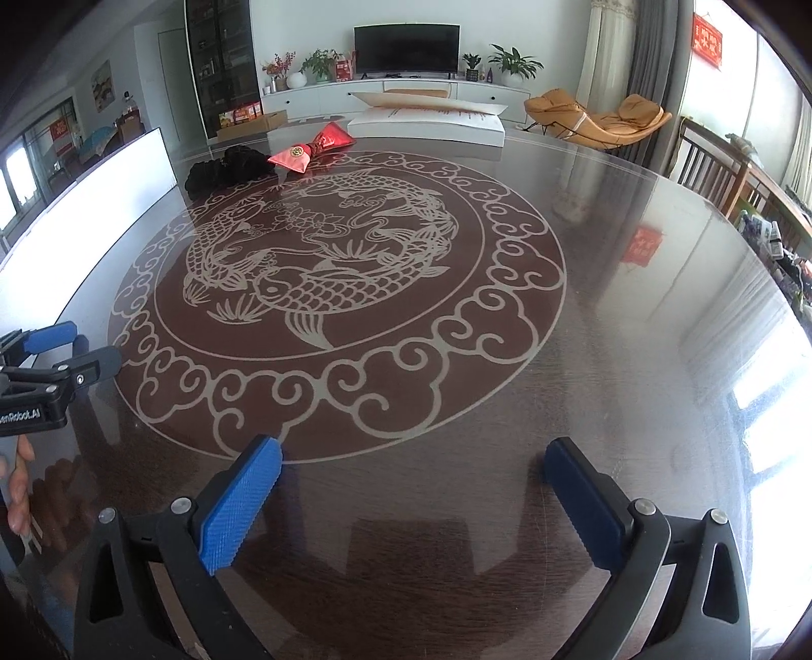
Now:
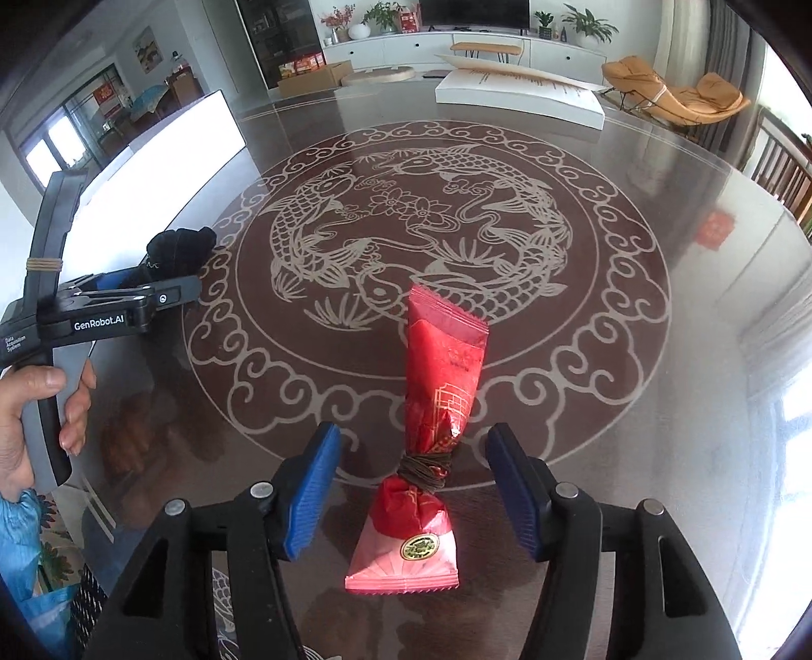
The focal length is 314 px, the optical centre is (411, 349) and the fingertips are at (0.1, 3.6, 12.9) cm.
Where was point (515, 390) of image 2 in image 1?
[394, 358]
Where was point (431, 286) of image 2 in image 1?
[317, 280]
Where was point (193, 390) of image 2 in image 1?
[110, 393]
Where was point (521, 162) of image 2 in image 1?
[416, 177]
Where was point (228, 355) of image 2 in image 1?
[141, 356]
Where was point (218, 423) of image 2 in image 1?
[128, 418]
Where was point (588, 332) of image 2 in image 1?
[472, 302]
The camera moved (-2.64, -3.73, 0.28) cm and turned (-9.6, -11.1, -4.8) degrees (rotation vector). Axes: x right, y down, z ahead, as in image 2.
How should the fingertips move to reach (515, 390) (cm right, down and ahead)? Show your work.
Match in image 1: (394, 358)
Lens distortion: small
Corrected for the turn = (394, 358) rotated by (9.6, 11.1, 4.8) degrees = (457, 306)
Disparity in y = 306 - 390 = -84 px
Pixels from centre = 306 - 349 = -43 px
Depth = (focal length * move down - pixels from centre * move ahead) / disparity = (314 * (-3.73) - (-43) * 0.28) / (-84) = (-1171.22 - (-12.04)) / (-84) = -1159.18 / (-84) = 13.8 cm
Right of the camera ~ 4.8 cm
Down from the camera ~ 1.9 cm
From the fingertips = (right, down, depth) - fingertips = (4.8, 1.9, 13.8) - (0.1, 3.6, 12.9) = (4.7, -1.7, 0.9) cm
Between the fingers? maybe
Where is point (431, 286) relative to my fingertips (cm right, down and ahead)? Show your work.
Match in image 1: (317, 280)
Lens distortion: small
Corrected for the turn = (317, 280) rotated by (9.6, 11.1, 4.8) degrees = (386, 220)
Disparity in y = 220 - 286 = -66 px
Pixels from centre = 220 - 349 = -129 px
Depth = (focal length * move down - pixels from centre * move ahead) / disparity = (314 * (-3.73) - (-129) * 0.28) / (-66) = (-1171.22 - (-36.12)) / (-66) = -1135.1 / (-66) = 17.2 cm
Right of the camera = (x - centre x) * depth / focal length = (431 - 411) * 17.2 / 314 = 1.1 cm
Down from the camera = (y - centre y) * depth / focal length = (286 - 349) * 17.2 / 314 = -3.5 cm
From the fingertips = (right, down, depth) - fingertips = (1.1, -3.5, 17.2) - (0.1, 3.6, 12.9) = (1.0, -7.1, 4.3) cm
Between the fingers? no
